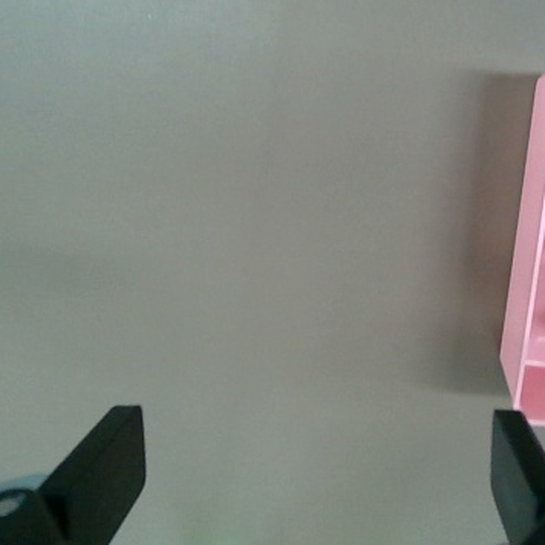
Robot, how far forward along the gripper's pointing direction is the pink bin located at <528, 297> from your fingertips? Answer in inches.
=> 13.9 inches
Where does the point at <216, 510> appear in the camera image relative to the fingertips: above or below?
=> below
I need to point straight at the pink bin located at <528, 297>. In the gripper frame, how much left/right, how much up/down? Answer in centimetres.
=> right: 16.0 centimetres, down: 6.1 centimetres
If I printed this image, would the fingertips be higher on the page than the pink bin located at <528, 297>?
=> no
